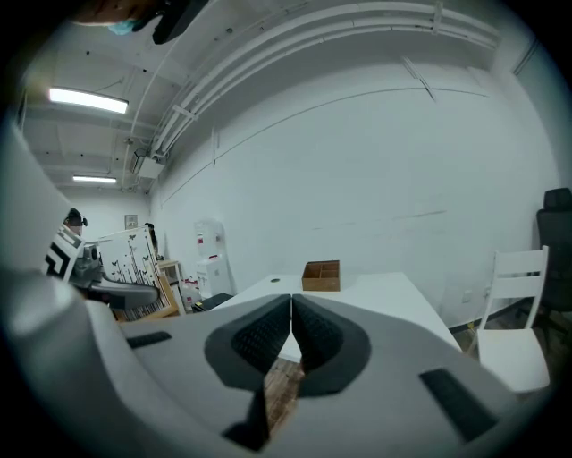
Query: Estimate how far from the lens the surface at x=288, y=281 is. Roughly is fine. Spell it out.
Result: Eighty-five centimetres
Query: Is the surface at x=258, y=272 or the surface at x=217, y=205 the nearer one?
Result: The surface at x=258, y=272
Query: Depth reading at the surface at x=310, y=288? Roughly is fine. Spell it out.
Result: Sixty-eight centimetres
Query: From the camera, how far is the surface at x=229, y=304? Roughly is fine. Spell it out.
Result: Sixty centimetres
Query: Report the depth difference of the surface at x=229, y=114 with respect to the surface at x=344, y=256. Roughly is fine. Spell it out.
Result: Fifty-four centimetres
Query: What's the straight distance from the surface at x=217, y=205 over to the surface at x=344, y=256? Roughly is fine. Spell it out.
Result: One hundred fifty-six centimetres
